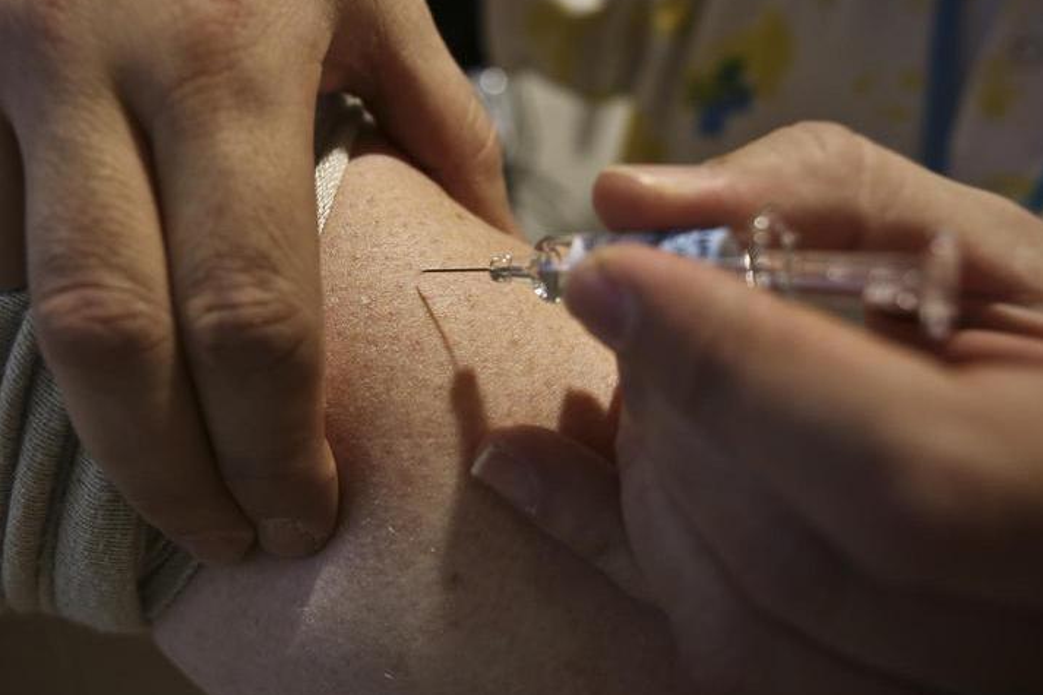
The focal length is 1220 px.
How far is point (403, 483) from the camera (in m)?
0.293
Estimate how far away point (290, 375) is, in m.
0.256
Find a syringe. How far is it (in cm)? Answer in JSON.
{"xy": [768, 269], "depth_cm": 24.4}
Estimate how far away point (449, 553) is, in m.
0.288
